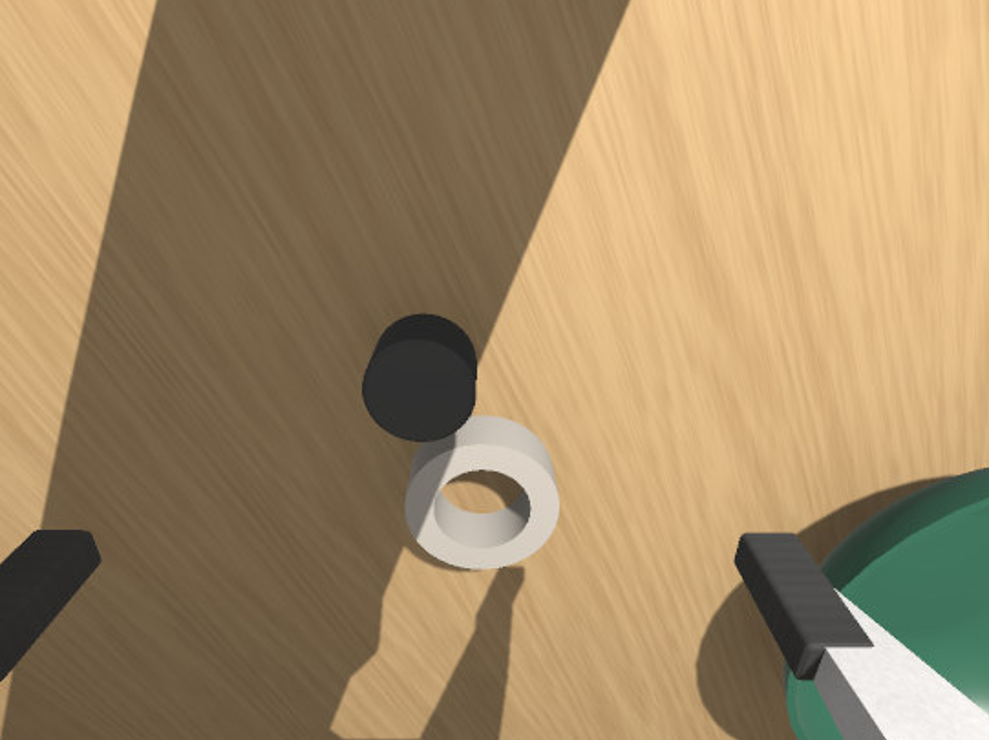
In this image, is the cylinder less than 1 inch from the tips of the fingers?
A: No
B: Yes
A: No
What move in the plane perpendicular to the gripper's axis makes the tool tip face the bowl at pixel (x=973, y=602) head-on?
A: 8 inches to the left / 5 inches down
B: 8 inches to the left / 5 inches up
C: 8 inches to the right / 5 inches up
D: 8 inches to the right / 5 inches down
D: 8 inches to the right / 5 inches down
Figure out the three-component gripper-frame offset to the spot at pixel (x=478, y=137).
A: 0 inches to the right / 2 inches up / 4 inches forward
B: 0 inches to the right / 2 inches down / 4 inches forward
A: 0 inches to the right / 2 inches up / 4 inches forward
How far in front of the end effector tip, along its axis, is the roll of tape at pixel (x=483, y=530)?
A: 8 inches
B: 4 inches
B: 4 inches
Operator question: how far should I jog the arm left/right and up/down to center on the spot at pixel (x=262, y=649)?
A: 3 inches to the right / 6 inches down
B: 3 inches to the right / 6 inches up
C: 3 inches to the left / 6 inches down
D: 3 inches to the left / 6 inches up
C: 3 inches to the left / 6 inches down
